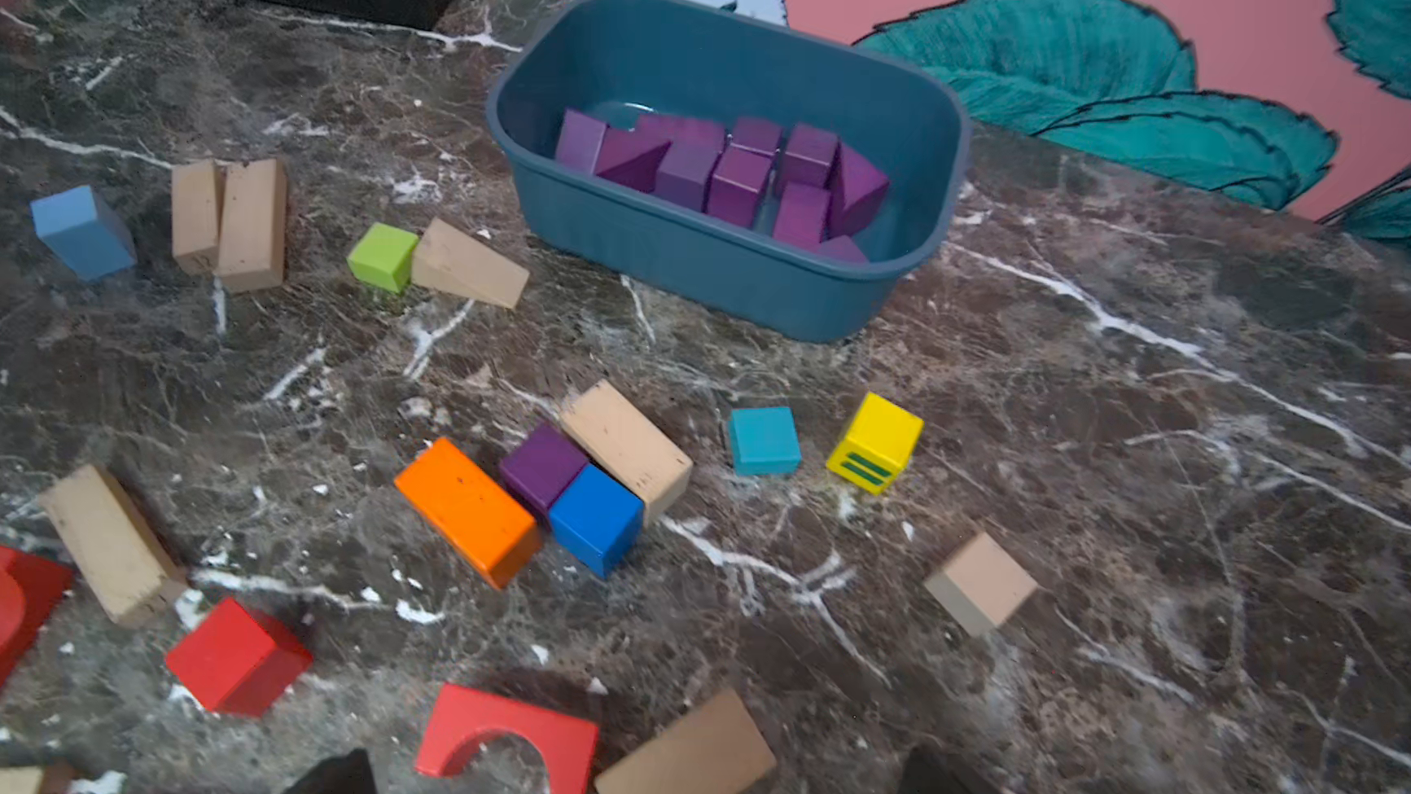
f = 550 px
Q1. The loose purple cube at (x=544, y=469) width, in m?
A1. 0.034 m

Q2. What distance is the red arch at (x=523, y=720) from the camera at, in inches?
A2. 7.8 in

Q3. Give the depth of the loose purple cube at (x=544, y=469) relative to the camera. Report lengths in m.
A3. 0.243 m

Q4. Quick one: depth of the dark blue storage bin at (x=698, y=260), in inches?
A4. 11.2 in

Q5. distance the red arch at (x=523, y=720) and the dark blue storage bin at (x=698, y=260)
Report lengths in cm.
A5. 21.9 cm

